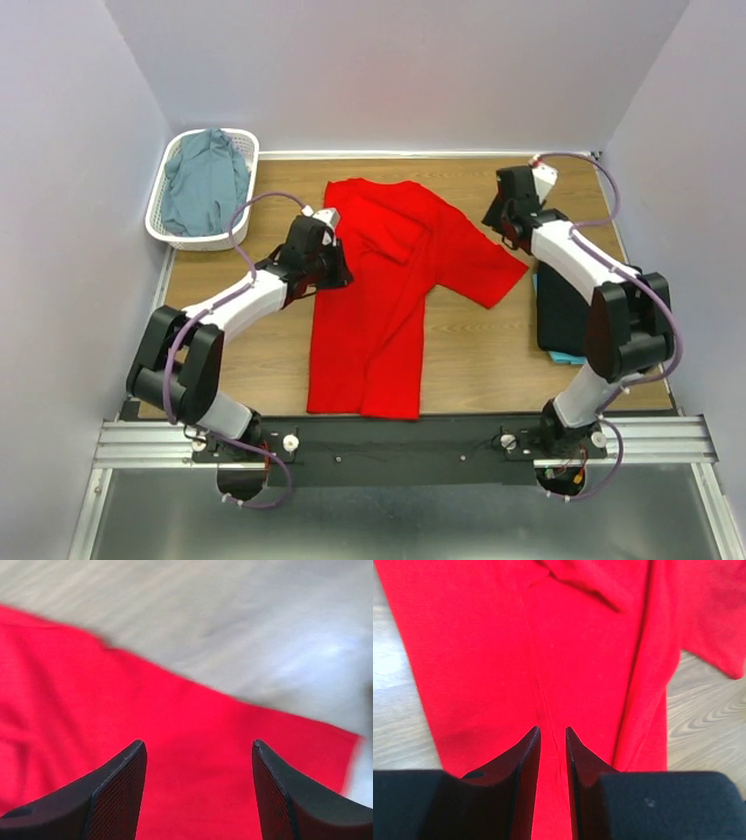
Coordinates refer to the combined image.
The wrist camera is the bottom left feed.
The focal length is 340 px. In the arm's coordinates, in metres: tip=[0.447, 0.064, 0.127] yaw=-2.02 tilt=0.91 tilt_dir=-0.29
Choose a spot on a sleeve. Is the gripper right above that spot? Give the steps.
Sleeve: at (61, 710)
Where the gripper would land: (231, 732)
Error right in the image ≈ -0.142 m
Error up in the image ≈ 0.017 m
Image right, in the arm's axes = (cos(yaw), sin(yaw)) = (cos(-2.02), sin(-2.02)) = (-0.434, -0.901)
Image up, in the arm's axes = (-sin(yaw), cos(yaw)) = (0.901, -0.434)
Move = error right × image right + error up × image up = -0.142 × (-0.434, -0.901) + 0.017 × (0.901, -0.434) = (0.077, 0.121) m
Goal = tip + move = (0.447, 0.064) + (0.077, 0.121) = (0.524, 0.185) m
Distance to move = √(0.077² + 0.121²) = 0.143 m
Lined up (within 0.02 m)? 0.143 ≥ 0.02, so no
